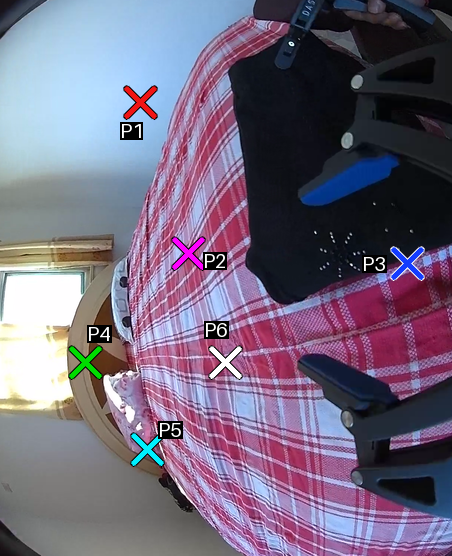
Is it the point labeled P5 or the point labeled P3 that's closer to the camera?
That would be the point labeled P3.
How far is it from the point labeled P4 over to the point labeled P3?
approx 1.900 m
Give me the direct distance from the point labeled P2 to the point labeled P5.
I'd say 1.265 m.
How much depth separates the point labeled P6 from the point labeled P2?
My estimate is 0.120 m.
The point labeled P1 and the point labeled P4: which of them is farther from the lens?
the point labeled P4
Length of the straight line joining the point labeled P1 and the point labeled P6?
roughly 1.699 m
